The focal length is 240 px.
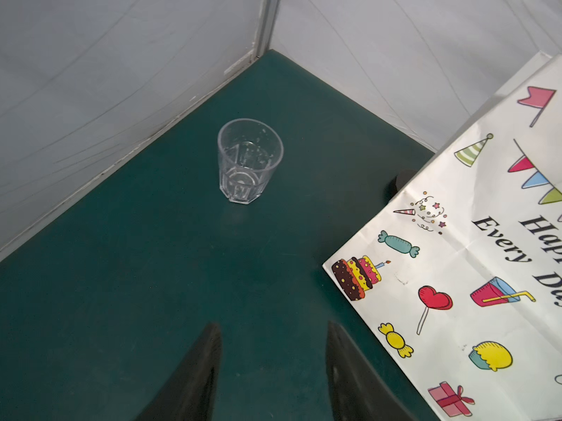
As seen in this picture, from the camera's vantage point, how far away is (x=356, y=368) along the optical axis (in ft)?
0.235

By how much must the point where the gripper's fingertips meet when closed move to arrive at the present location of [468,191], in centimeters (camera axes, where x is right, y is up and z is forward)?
(15.9, 6.3, 10.5)

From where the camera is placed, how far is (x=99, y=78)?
271 mm

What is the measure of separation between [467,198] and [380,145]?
13.43 inches

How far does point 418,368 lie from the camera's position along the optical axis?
259 millimetres

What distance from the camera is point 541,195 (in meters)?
0.176

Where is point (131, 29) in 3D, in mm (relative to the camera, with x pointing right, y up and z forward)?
(-183, 207, 275)

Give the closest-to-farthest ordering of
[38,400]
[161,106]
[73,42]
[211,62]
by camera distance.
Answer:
[38,400]
[73,42]
[161,106]
[211,62]

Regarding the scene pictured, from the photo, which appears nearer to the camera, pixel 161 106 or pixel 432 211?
pixel 432 211

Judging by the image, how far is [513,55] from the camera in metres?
0.403

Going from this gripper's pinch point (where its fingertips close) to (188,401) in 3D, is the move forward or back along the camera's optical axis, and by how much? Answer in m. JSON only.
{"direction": "back", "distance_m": 0.036}

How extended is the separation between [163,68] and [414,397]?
0.531 meters

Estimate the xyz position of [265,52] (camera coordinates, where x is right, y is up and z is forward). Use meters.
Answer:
(-0.038, 0.360, 0.561)

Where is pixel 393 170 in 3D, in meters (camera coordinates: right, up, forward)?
(0.229, 0.077, 0.487)

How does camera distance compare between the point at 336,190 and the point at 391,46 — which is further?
the point at 391,46

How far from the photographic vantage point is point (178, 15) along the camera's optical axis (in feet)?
1.064

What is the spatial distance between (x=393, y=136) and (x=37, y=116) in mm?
599

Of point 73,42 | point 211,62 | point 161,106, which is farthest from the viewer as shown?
point 211,62

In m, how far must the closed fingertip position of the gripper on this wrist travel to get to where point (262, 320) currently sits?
0.203

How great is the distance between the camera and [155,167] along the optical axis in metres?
0.336

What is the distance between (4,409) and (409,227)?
385 mm

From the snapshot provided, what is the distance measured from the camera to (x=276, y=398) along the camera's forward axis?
0.255 metres

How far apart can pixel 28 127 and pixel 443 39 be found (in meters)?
0.612

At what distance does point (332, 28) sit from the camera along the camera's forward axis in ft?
1.574

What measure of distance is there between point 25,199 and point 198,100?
0.938 ft

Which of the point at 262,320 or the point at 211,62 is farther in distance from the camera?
the point at 211,62

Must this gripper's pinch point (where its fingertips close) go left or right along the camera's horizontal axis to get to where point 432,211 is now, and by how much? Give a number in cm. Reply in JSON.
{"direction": "right", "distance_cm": 14.1}
